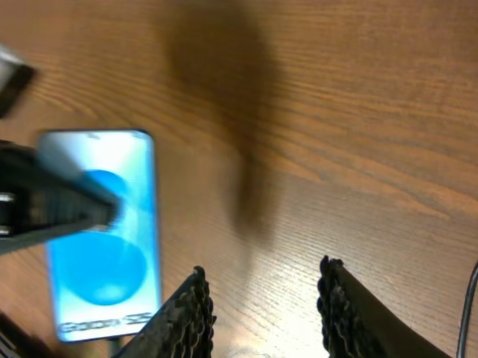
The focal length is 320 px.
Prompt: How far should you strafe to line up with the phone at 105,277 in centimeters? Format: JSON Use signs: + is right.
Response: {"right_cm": -10.9}

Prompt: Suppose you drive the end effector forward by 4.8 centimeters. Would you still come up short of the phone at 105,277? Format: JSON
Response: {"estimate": true}

